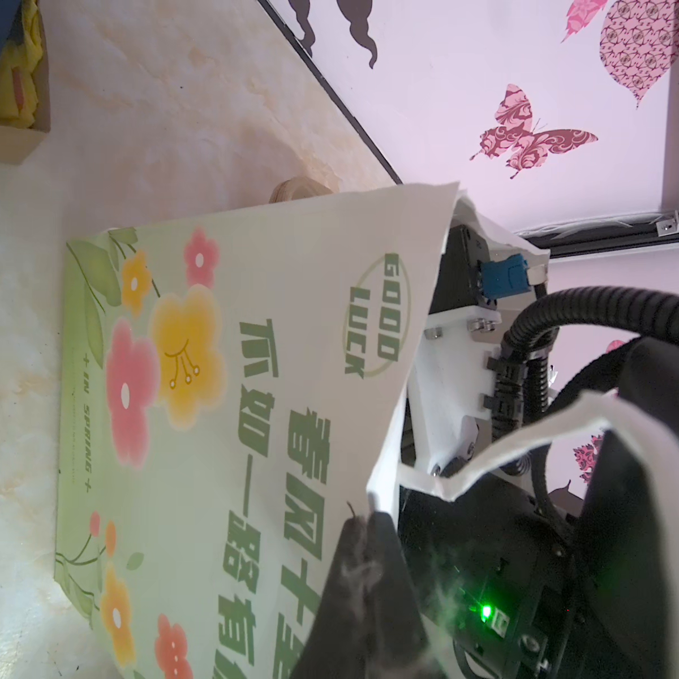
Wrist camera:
In the left-right direction, the white flowered paper bag at pixel (226, 412) is displaced from the claw by 0.048 m to the left.
The fingertips would draw level with the white flowered paper bag at pixel (226, 412) after a forward move of 0.047 m.
